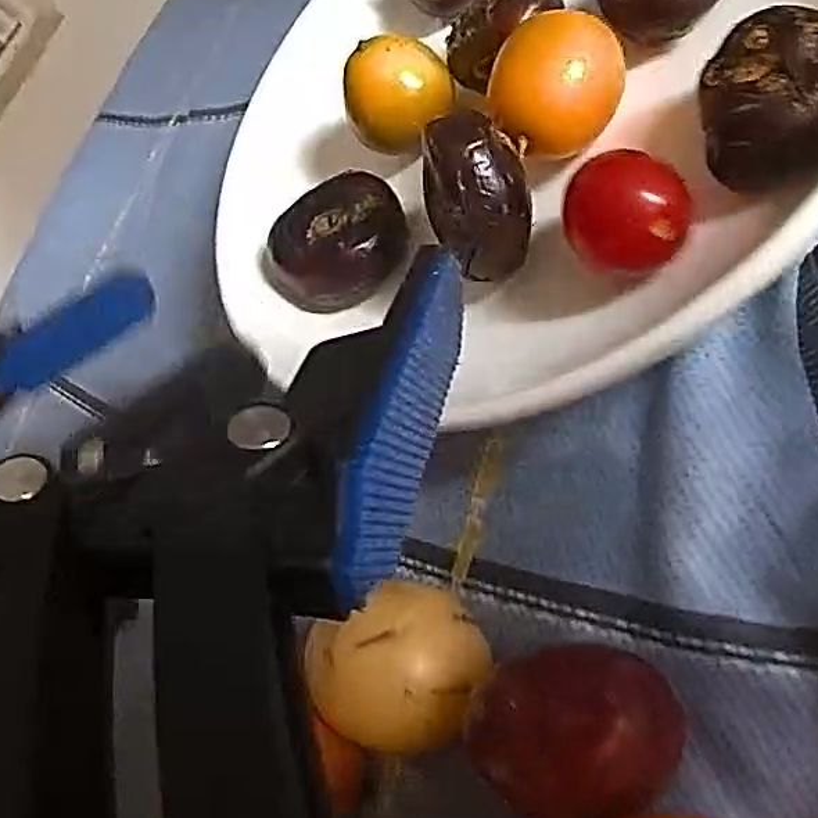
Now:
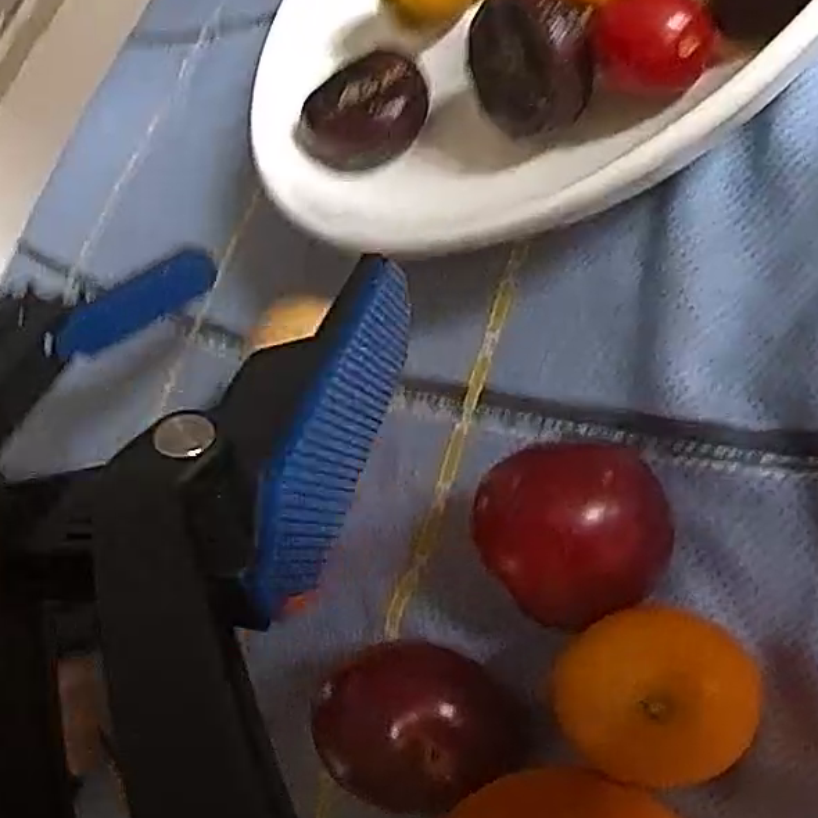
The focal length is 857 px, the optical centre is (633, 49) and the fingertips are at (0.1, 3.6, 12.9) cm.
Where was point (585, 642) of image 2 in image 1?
out of view
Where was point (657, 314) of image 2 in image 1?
[659, 498]
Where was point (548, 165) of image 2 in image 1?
[528, 340]
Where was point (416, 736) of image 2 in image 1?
out of view
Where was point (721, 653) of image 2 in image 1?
out of view
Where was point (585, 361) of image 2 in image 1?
[580, 546]
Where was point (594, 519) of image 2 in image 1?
[596, 724]
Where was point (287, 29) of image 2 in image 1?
[257, 128]
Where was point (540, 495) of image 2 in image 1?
[536, 699]
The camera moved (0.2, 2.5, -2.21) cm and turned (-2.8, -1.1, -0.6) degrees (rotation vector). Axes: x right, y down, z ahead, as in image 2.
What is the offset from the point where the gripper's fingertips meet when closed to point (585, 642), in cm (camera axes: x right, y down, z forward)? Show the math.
Same point in image 1: out of view, so can't triangulate
Estimated depth: about 11.8 cm
Right of the camera: about -0.8 cm
Down from the camera: about 9.9 cm
Offset = (right, down, depth) - fingertips = (-0.8, 9.9, 11.8) - (0.1, 3.6, 12.9) = (-0.9, 6.3, -1.1) cm
Between the fingers? no
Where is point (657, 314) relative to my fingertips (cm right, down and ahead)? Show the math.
Same point in image 1: (659, 498)
Lens distortion: too large to triangulate
Estimated depth: about 18.8 cm
Right of the camera: about 0.5 cm
Down from the camera: about 6.0 cm
Offset = (right, down, depth) - fingertips = (0.5, 6.0, 18.8) - (0.1, 3.6, 12.9) = (0.4, 2.4, 5.9) cm
Between the fingers? no
